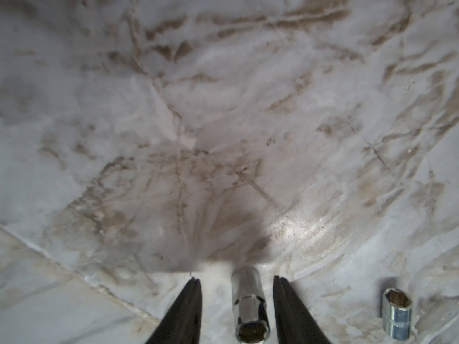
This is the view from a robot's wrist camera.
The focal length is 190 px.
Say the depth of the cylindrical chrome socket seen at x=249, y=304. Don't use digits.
Nine centimetres

